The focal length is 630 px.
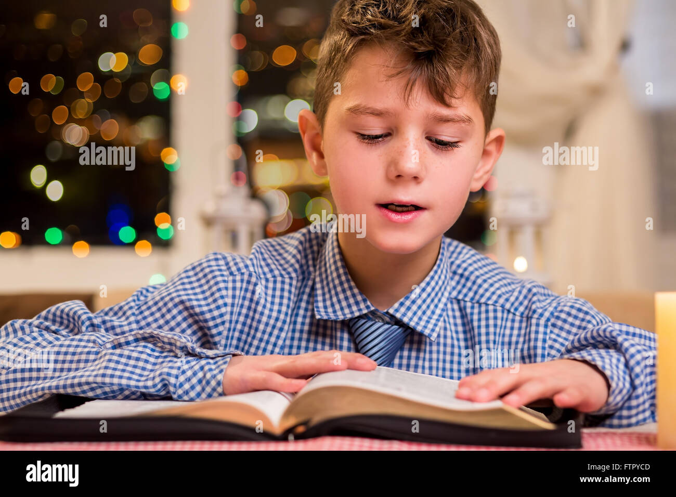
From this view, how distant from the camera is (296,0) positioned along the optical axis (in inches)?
104

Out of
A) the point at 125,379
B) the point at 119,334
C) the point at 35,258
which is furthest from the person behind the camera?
the point at 35,258

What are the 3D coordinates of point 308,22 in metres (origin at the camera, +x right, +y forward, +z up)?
(-0.12, 2.65, 0.96)

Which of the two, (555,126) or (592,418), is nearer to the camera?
(592,418)

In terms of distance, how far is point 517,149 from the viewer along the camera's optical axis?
242 cm

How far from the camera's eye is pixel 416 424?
0.45 m

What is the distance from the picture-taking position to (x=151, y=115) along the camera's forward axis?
2.65 metres

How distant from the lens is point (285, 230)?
2.60m

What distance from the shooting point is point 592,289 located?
2.24 metres

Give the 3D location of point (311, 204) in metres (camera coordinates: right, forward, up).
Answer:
(-0.11, 2.67, 0.19)

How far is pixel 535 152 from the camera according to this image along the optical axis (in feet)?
7.89

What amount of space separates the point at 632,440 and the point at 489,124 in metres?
0.51

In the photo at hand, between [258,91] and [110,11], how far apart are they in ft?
2.27

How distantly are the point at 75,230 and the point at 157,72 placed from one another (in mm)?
754

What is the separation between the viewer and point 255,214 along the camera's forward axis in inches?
73.7

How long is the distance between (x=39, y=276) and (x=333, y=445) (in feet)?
8.20

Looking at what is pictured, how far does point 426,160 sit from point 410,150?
0.03m

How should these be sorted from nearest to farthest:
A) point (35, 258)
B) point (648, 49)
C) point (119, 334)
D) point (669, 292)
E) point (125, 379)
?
point (669, 292) < point (125, 379) < point (119, 334) < point (648, 49) < point (35, 258)

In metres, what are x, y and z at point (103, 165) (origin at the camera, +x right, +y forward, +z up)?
(-1.00, 2.66, 0.35)

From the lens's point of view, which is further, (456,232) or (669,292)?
(456,232)

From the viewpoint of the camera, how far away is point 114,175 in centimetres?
266

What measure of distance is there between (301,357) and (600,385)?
0.27 meters

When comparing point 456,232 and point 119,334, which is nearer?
point 119,334
